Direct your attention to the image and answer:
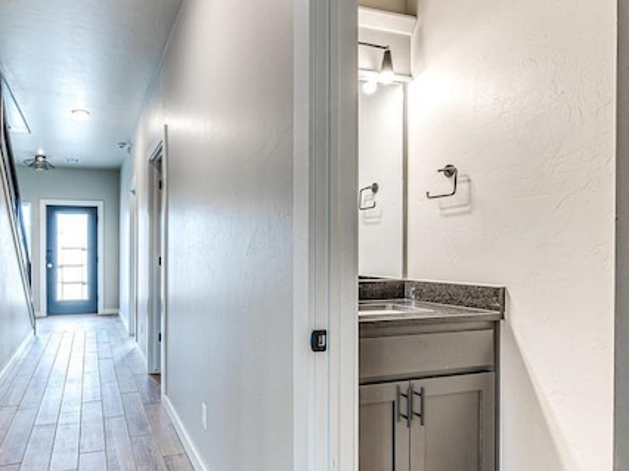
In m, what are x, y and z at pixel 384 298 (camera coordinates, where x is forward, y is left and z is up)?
(2.54, -0.34, -0.32)

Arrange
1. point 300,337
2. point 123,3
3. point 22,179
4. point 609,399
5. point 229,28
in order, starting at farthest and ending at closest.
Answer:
point 22,179 → point 123,3 → point 229,28 → point 609,399 → point 300,337

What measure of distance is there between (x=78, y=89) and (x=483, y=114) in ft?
12.4

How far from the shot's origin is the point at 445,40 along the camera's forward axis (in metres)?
2.43

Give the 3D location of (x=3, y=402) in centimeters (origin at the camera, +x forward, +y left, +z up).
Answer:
(337, 228, -122)

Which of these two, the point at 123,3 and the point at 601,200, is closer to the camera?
the point at 601,200

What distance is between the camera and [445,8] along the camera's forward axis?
2424 mm

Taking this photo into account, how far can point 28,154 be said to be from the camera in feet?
23.7

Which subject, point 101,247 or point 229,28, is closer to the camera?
point 229,28

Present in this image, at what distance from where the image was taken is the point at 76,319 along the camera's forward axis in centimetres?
788

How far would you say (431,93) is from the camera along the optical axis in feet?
8.14

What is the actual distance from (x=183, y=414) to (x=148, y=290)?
6.56 ft

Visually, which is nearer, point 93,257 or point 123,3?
point 123,3

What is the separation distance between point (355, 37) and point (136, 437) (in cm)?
256

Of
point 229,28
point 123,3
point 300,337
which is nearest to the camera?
point 300,337

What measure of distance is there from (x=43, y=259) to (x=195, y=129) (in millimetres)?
6826

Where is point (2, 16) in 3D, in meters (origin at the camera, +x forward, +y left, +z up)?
(3.14, 2.00, 1.40)

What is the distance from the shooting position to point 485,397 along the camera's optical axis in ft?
6.57

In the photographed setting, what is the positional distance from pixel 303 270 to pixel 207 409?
134 cm

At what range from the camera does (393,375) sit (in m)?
1.83

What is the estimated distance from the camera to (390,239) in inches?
105

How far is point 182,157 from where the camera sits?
9.86 ft

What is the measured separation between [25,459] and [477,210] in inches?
101
